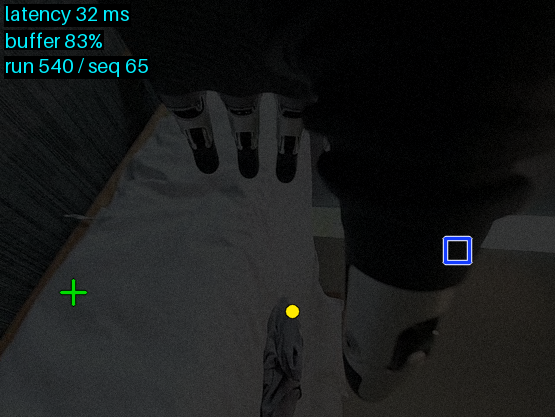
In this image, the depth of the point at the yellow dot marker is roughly 75.2 centimetres.
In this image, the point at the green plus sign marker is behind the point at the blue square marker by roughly 29.1 centimetres.
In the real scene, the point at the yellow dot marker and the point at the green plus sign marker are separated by 52.3 centimetres, point to point.
